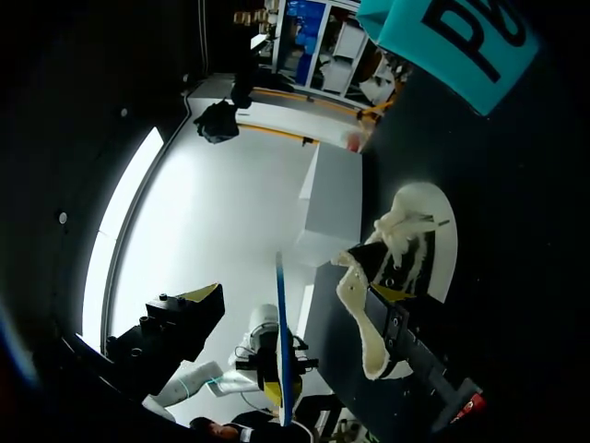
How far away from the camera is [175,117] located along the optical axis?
6.559 feet

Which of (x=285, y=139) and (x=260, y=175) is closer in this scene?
(x=260, y=175)

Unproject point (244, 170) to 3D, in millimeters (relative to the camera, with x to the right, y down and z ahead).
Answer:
(-525, -500, 1897)

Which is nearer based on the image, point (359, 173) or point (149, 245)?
point (359, 173)

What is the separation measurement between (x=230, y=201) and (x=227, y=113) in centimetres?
81.7

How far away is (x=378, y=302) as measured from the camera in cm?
9.1

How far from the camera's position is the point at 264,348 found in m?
0.277

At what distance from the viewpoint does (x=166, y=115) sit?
6.038ft

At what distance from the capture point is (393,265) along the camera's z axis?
0.171m

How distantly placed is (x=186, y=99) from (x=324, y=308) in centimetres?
275.9

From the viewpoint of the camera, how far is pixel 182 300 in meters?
0.074

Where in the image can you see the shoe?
(360, 303)

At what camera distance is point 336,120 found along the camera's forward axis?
198.8 cm

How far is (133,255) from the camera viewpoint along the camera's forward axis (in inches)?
55.93

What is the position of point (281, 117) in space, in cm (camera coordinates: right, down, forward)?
(-17.2, -119.0, 206.0)

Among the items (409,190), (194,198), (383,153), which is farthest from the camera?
(194,198)

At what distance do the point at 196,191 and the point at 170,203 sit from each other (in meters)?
0.319

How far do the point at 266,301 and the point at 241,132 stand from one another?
1834mm
